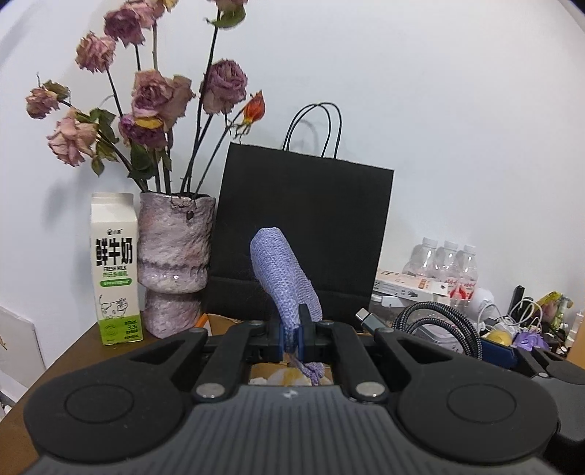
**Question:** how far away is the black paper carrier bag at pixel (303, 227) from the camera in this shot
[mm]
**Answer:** About 393 mm.

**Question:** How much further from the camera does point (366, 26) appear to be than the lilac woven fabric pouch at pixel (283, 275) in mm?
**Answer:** About 302 mm.

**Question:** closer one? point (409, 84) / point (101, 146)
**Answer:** Point (101, 146).

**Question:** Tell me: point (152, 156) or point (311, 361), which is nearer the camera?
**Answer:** Point (311, 361).

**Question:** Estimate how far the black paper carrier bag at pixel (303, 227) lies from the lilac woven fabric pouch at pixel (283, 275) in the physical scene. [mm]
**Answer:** About 264 mm.

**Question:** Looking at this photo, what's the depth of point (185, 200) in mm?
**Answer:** About 359 mm.

